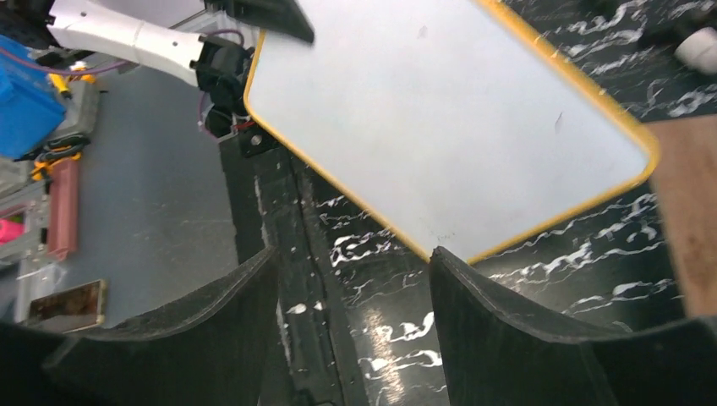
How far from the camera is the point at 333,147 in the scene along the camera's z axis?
425mm

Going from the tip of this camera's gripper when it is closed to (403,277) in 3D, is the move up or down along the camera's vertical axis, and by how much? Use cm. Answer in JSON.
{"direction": "down", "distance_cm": 7.9}

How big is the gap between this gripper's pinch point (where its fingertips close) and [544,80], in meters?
0.230

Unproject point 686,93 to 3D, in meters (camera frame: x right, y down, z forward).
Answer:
(0.434, -0.150, 0.481)

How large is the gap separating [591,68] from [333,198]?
0.425 meters

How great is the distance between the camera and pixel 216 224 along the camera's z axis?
619 millimetres

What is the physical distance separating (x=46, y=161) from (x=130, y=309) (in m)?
0.405

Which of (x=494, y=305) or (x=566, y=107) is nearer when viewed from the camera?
(x=494, y=305)

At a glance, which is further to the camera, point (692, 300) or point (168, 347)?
point (692, 300)

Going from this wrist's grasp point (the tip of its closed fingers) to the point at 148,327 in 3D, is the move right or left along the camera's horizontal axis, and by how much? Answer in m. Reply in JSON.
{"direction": "left", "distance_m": 0.031}

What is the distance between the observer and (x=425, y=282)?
1.629ft

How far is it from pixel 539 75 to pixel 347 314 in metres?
0.376

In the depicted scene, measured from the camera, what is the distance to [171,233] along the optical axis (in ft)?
2.098

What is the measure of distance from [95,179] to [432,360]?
2.388 feet

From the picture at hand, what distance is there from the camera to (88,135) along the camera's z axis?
78.1 cm

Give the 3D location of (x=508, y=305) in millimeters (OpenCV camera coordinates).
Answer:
(36, 24, 87)

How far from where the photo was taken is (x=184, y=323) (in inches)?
2.85

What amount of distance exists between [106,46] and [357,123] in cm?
41.0

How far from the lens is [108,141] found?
0.761 meters

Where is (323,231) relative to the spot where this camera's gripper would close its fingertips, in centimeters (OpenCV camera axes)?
(-4.7, 2.0, 41.4)

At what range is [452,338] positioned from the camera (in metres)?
0.111

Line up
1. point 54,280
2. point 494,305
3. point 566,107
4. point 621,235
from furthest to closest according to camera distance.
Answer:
point 54,280
point 621,235
point 566,107
point 494,305

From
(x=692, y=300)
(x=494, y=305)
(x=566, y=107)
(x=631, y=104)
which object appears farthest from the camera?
(x=631, y=104)

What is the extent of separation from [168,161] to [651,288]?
0.778m

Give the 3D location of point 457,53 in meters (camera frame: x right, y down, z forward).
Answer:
(0.080, -0.125, 0.297)

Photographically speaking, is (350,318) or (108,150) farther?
(108,150)

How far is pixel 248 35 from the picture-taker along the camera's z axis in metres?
0.736
